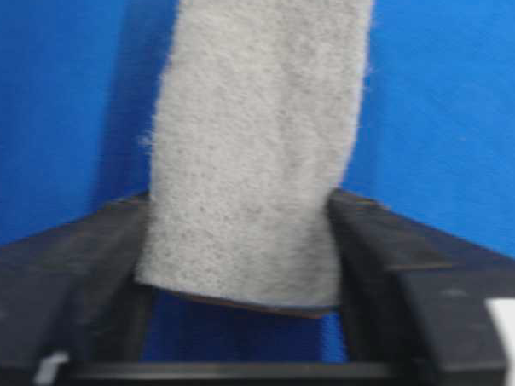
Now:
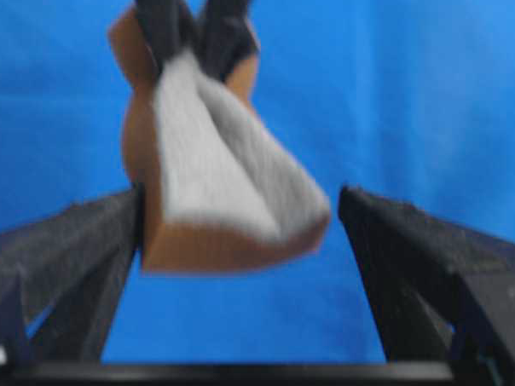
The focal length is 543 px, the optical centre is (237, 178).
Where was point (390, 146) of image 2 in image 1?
out of view
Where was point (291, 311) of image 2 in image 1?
out of view
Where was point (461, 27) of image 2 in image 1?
out of view
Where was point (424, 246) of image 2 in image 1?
on the gripper
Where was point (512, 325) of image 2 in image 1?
on the gripper
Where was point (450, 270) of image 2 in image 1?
on the gripper
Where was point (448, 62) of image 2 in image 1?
out of view
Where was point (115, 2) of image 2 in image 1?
out of view
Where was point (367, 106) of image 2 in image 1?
out of view
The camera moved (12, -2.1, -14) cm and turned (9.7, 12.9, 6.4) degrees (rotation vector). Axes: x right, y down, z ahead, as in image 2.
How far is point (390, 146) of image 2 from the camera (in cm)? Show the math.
Match in image 1: out of view, so can't triangulate
Depth by eye: about 32.0 cm
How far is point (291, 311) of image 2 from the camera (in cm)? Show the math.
Match in image 1: out of view, so can't triangulate
Depth by eye: about 29.2 cm
